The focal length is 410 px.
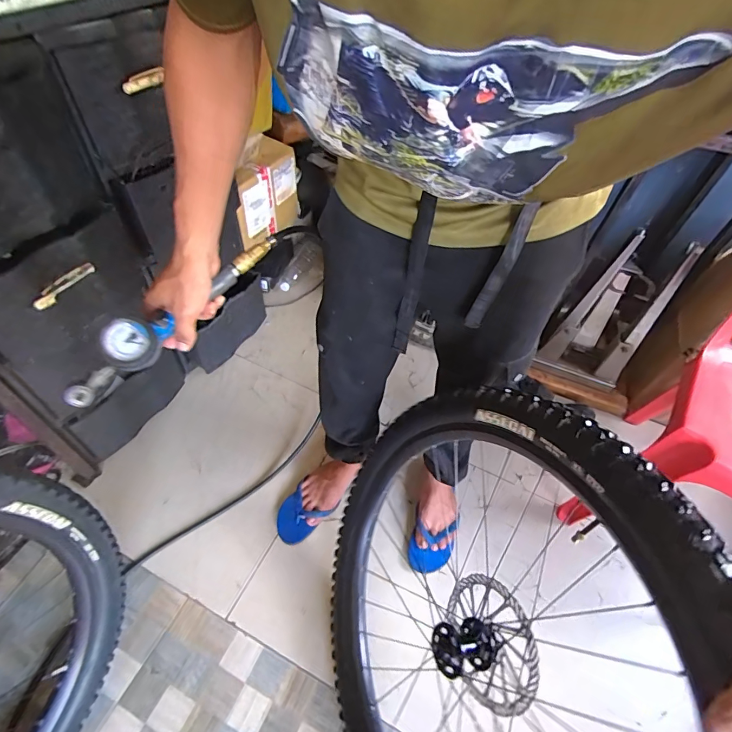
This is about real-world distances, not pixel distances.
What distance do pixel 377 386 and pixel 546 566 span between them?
607 mm

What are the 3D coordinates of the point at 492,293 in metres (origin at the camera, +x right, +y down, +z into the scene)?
(0.173, -0.099, 0.564)

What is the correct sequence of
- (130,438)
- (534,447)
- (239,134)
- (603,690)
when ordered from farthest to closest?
(130,438) > (603,690) > (534,447) > (239,134)

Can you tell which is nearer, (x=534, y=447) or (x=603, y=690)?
(x=534, y=447)

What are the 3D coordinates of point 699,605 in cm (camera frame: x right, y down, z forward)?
(28.8, 20.7, 35.6)

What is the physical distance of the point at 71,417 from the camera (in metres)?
0.902

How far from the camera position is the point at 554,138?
0.829 ft

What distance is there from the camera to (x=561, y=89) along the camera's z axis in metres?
0.220

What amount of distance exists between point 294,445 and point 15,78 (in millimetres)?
879

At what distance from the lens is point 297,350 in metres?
1.320

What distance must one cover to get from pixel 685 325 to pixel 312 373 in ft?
3.466

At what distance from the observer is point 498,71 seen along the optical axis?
0.224 metres

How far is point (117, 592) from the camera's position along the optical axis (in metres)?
0.741

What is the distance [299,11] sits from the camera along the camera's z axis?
235 millimetres

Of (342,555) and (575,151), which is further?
(342,555)

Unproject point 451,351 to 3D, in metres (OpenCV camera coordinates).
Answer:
(0.158, -0.027, 0.763)

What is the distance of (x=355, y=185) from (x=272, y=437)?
31.26 inches

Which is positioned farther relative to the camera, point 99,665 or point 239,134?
point 99,665

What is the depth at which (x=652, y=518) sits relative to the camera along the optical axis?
396 mm

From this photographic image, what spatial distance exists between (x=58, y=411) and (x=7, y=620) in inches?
17.53

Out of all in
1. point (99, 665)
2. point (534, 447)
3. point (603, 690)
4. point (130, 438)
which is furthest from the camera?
point (130, 438)

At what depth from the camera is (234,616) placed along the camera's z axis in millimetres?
880

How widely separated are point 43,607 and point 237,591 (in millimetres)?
405
